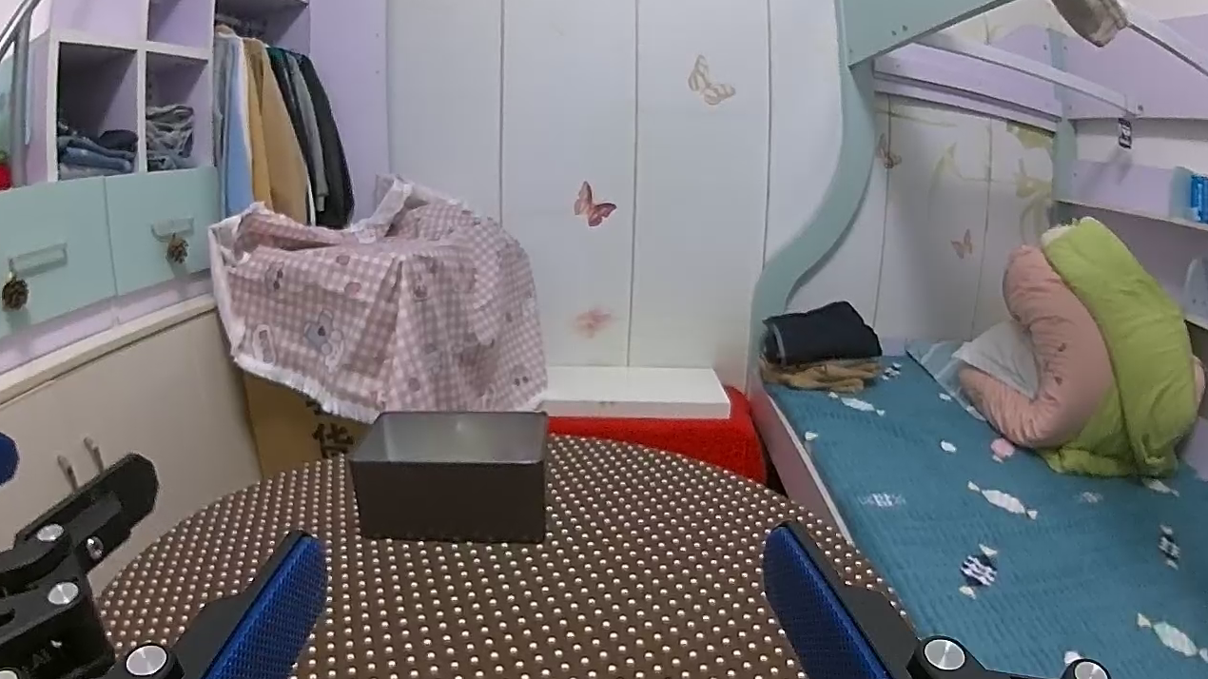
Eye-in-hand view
Q1. Which side edge of the image, right or left, would the pink checked cloth near <408, 309> reach first if pushed sideways along the shortest route out?
A1. Left.

Q2. Is the horizontal gap from the pink checked cloth near <408, 309> to the right edge bigger than half the image width?
A2. Yes.

